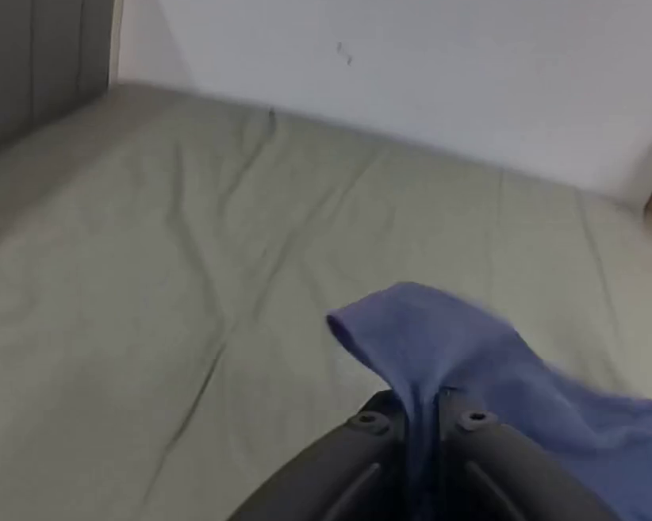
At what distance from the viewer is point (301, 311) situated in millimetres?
528

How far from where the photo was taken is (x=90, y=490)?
12.45 inches

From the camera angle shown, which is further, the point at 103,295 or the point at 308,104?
the point at 308,104

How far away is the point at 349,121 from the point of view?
1.063 metres

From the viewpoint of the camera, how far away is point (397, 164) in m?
0.922

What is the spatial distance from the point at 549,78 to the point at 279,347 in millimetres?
898

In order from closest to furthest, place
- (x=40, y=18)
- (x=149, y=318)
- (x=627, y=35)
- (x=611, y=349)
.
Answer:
1. (x=149, y=318)
2. (x=611, y=349)
3. (x=40, y=18)
4. (x=627, y=35)

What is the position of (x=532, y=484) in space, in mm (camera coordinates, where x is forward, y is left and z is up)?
(67, -33, -40)

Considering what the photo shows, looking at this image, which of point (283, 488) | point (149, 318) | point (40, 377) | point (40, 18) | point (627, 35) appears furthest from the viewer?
point (627, 35)

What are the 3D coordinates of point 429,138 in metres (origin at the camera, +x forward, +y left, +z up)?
(1.058, -0.250, 0.300)

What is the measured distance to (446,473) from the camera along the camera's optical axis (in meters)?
0.084

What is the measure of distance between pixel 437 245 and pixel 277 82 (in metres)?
0.606

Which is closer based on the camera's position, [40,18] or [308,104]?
[40,18]

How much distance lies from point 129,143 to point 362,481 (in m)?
0.838

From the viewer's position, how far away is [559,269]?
2.296 ft

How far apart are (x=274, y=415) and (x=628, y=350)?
1.652 feet

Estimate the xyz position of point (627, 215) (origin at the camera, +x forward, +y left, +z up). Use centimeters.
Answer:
(96.8, -76.2, 10.2)

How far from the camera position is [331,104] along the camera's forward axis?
104.4cm

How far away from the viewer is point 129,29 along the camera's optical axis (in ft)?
3.266

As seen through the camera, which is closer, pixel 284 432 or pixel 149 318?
pixel 284 432

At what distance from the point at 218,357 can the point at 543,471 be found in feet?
1.371

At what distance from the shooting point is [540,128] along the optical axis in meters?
0.998

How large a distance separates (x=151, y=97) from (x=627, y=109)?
3.905ft
